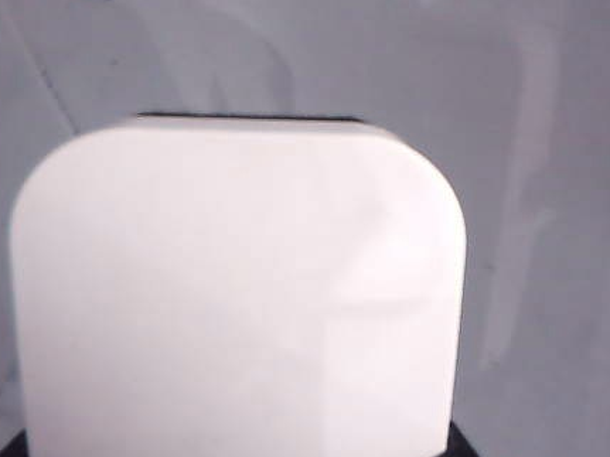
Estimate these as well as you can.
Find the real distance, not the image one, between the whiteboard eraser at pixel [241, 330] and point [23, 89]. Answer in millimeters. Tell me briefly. From the whiteboard eraser at pixel [241, 330] to point [23, 89] it is 123mm.
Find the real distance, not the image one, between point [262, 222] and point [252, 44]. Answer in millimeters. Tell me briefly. From point [262, 222] to point [252, 44] it is 93mm.
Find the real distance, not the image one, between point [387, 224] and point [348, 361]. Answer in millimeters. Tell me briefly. From point [387, 224] to point [348, 361] it is 20mm.
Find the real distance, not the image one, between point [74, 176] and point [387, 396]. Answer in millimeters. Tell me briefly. From point [74, 176] to point [387, 396] it is 52mm.
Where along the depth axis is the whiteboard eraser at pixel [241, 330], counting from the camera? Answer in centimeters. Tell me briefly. In camera coordinates, the whiteboard eraser at pixel [241, 330] has a depth of 8.9cm.
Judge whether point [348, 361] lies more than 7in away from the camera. No
